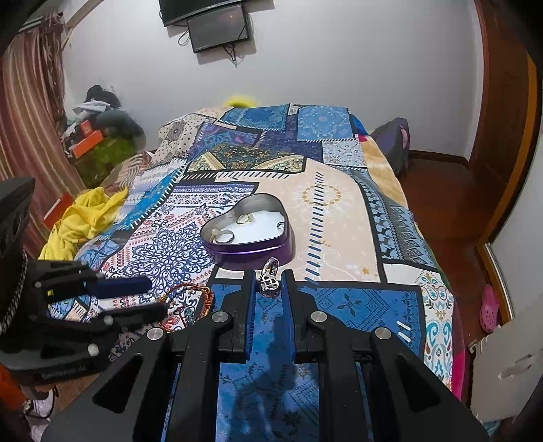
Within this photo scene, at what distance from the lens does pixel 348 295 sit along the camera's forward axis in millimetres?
158

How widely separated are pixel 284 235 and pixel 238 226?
0.231ft

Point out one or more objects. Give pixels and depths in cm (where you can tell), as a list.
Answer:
- bed (339, 211): 24.8 cm
- pink slipper (489, 307)
- striped curtain (30, 112)
- small dark screen (219, 29)

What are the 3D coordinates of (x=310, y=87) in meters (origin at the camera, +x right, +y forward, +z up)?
(0.312, 1.185, 0.933)

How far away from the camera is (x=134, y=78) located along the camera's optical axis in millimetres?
1150

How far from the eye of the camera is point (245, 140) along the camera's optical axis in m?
0.642

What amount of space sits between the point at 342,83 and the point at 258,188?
1310 mm

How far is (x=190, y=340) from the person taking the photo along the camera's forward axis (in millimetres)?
64

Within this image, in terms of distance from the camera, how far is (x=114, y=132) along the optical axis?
4.161ft

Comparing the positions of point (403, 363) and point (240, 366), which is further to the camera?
point (240, 366)

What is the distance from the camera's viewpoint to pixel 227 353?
6.5cm

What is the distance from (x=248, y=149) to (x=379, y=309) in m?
0.389

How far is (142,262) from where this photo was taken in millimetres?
248

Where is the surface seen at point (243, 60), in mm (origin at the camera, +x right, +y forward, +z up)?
(-137, 1086, 1105)

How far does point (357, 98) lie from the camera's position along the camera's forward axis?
117.3 cm

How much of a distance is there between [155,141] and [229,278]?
1.837m

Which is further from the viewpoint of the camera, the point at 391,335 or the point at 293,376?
the point at 293,376

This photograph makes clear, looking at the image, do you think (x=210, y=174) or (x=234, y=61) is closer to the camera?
(x=210, y=174)
